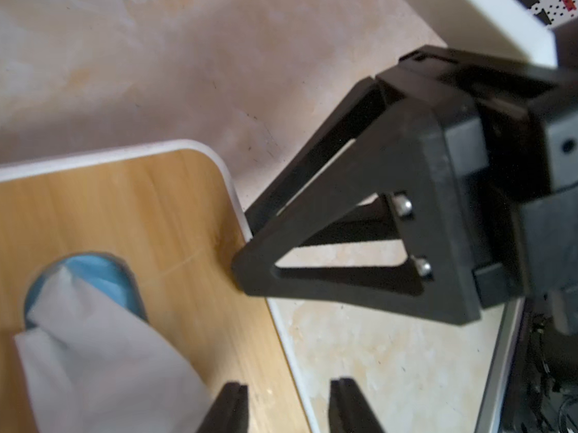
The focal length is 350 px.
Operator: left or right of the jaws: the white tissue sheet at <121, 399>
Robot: left
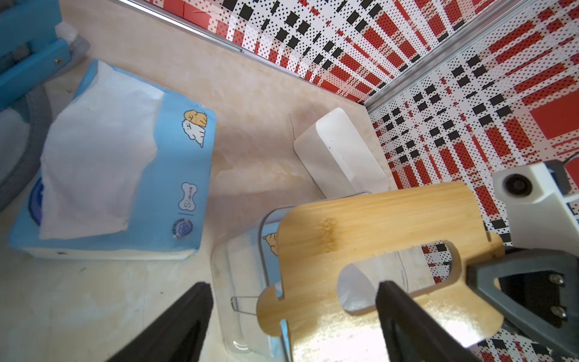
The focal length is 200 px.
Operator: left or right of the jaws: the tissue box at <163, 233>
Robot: left
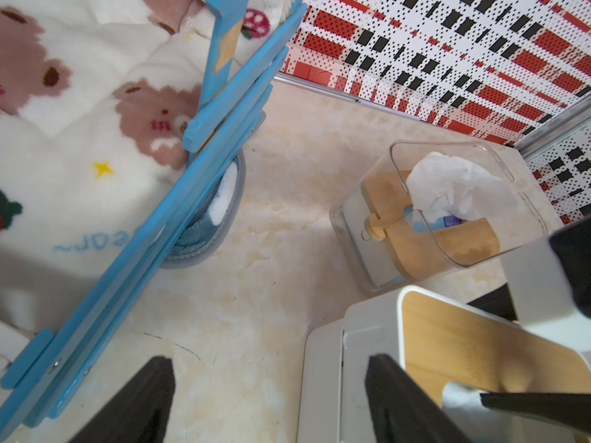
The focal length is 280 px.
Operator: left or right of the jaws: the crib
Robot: left
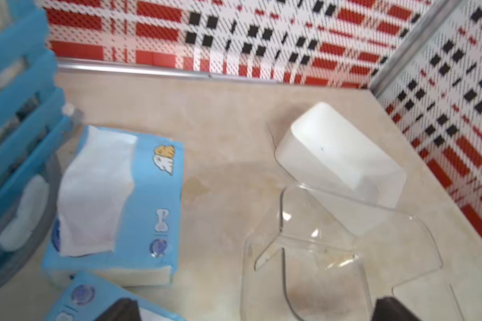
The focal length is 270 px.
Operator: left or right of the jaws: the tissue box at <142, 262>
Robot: left
